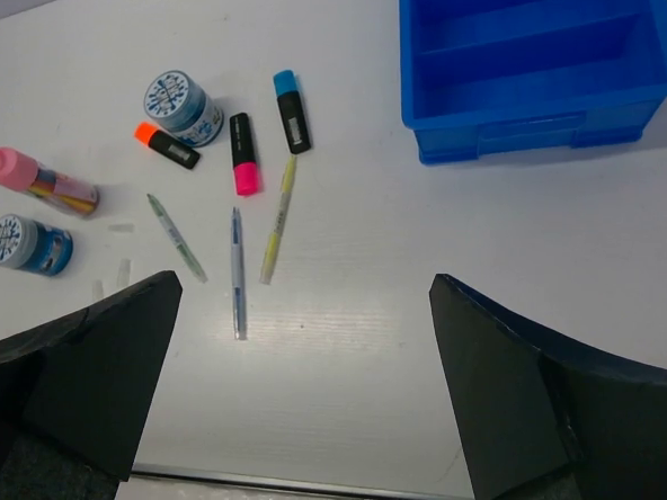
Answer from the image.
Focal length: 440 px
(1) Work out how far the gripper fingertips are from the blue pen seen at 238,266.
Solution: 33.4 cm
